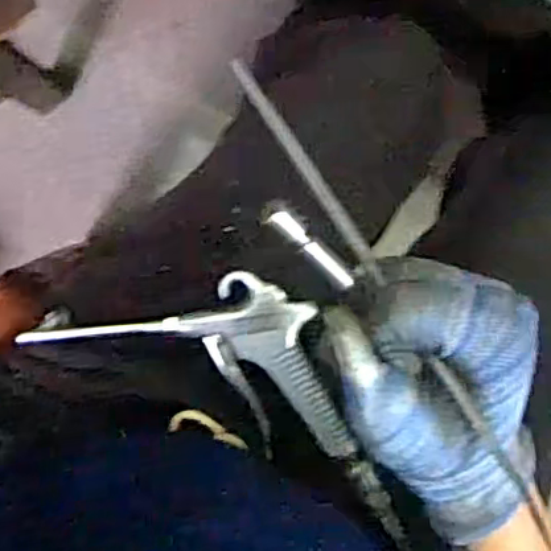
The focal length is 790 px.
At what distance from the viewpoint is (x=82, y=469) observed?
0.47 metres

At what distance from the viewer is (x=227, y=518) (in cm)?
45.4

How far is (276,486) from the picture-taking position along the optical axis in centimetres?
45.3

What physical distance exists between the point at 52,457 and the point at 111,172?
53.8 centimetres

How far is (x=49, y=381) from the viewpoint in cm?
48.2

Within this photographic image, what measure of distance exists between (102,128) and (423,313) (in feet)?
2.46

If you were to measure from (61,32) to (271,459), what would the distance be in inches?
25.97

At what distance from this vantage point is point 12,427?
471mm

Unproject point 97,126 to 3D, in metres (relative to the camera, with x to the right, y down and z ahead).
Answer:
(-0.212, -0.179, 0.944)

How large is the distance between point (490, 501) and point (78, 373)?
0.890 feet

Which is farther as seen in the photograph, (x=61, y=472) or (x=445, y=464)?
(x=61, y=472)

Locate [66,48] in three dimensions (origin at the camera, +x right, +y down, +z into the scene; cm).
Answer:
(-24.5, -26.8, 92.8)

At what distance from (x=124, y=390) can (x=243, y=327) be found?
85 mm

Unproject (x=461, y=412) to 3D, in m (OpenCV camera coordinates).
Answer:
(0.064, 0.047, 0.268)

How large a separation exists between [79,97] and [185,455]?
597 millimetres

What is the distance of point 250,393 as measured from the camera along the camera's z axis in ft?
1.51

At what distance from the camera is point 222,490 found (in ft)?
1.50

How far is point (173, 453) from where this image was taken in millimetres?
467

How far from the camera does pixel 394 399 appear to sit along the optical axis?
0.26 meters
